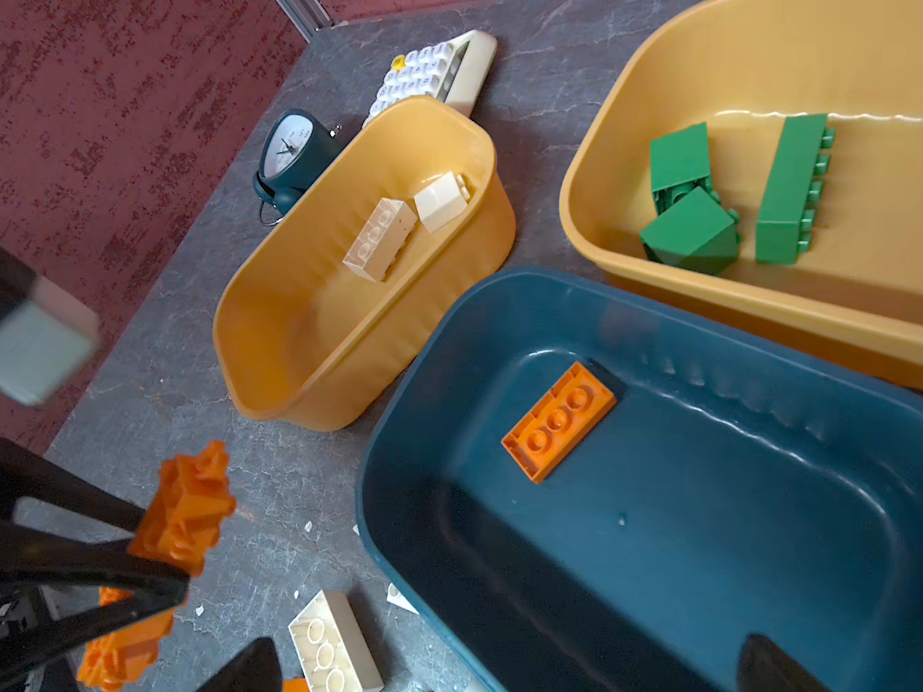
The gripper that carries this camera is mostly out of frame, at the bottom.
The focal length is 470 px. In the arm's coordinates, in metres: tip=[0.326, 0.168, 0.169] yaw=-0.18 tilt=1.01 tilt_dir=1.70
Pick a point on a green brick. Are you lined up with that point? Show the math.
Green brick: at (790, 199)
Going straight down, the gripper lands at: (641, 667)
Error right in the image ≈ 0.106 m
Error up in the image ≈ 0.191 m
Image right, in the arm's axes = (cos(yaw), sin(yaw)) = (cos(-0.18), sin(-0.18)) = (0.984, -0.179)
Image up, in the arm's axes = (-sin(yaw), cos(yaw)) = (0.179, 0.984)
Move = error right · image right + error up · image up = 0.106 · (0.984, -0.179) + 0.191 · (0.179, 0.984) = (0.138, 0.169) m
New position = tip + move = (0.326, 0.168) + (0.138, 0.169) = (0.464, 0.337) m
Length of the move = √(0.138² + 0.169²) = 0.218 m
Lined up (within 0.02 m)? 0.218 ≥ 0.02, so no
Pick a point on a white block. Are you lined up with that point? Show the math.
White block: at (338, 666)
Going straight down, the gripper lands at: (641, 667)
Error right in the image ≈ -0.170 m
Error up in the image ≈ 0.000 m
Image right, in the arm's axes = (cos(yaw), sin(yaw)) = (cos(-0.18), sin(-0.18)) = (0.984, -0.179)
Image up, in the arm's axes = (-sin(yaw), cos(yaw)) = (0.179, 0.984)
Move = error right · image right + error up · image up = -0.170 · (0.984, -0.179) + 0.000 · (0.179, 0.984) = (-0.167, 0.030) m
New position = tip + move = (0.326, 0.168) + (-0.167, 0.030) = (0.159, 0.198) m
Length of the move = √((-0.167)² + 0.030²) = 0.170 m
Lined up (within 0.02 m)? 0.170 ≥ 0.02, so no
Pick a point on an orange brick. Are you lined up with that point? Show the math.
Orange brick: at (578, 401)
Going straight down, the gripper lands at: (641, 667)
Error right in the image ≈ -0.016 m
Error up in the image ≈ 0.127 m
Image right, in the arm's axes = (cos(yaw), sin(yaw)) = (cos(-0.18), sin(-0.18)) = (0.984, -0.179)
Image up, in the arm's axes = (-sin(yaw), cos(yaw)) = (0.179, 0.984)
Move = error right · image right + error up · image up = -0.016 · (0.984, -0.179) + 0.127 · (0.179, 0.984) = (0.007, 0.128) m
New position = tip + move = (0.326, 0.168) + (0.007, 0.128) = (0.333, 0.296) m
Length of the move = √(0.007² + 0.128²) = 0.128 m
Lined up (within 0.02 m)? 0.128 ≥ 0.02, so no
